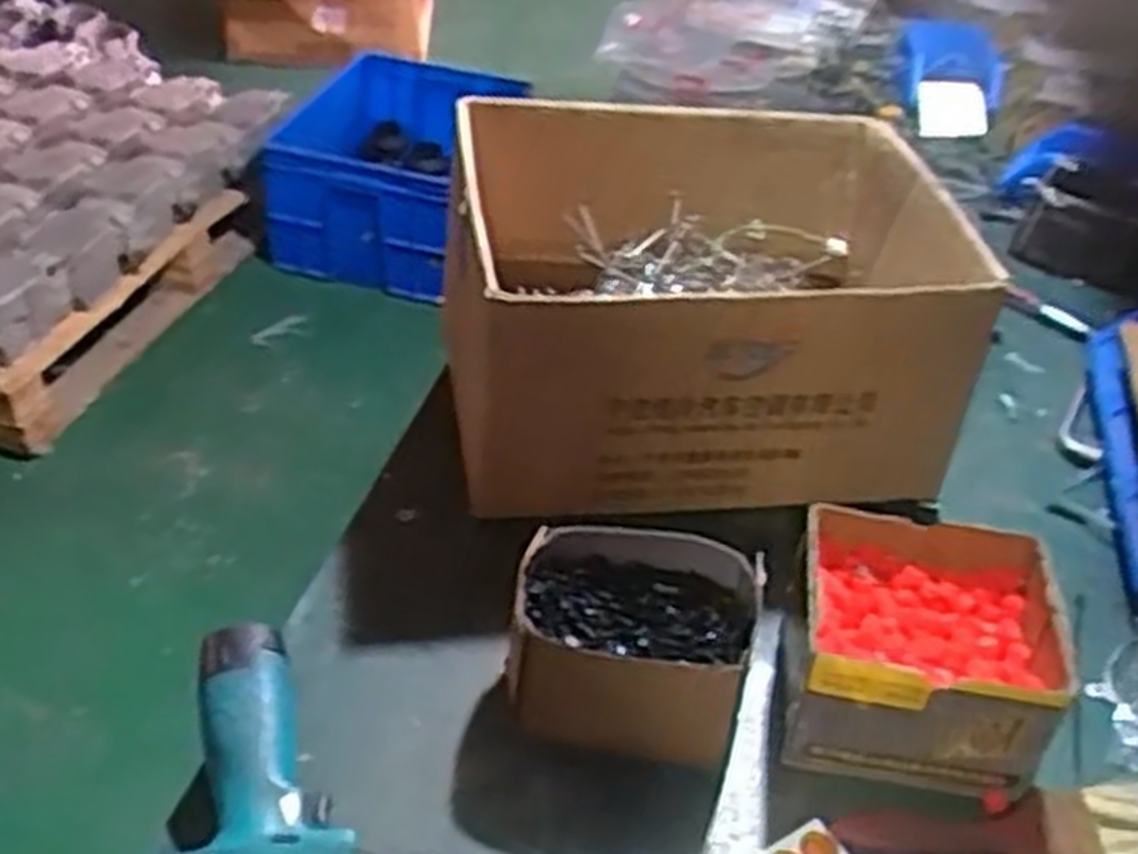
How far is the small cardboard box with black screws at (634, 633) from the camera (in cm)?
74.7
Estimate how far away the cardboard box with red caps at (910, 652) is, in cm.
75.2
